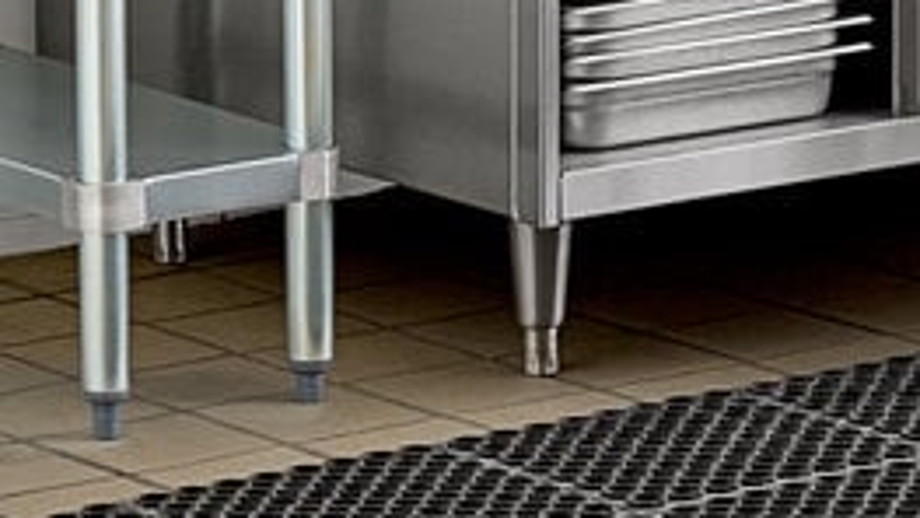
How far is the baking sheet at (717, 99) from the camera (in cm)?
727.5
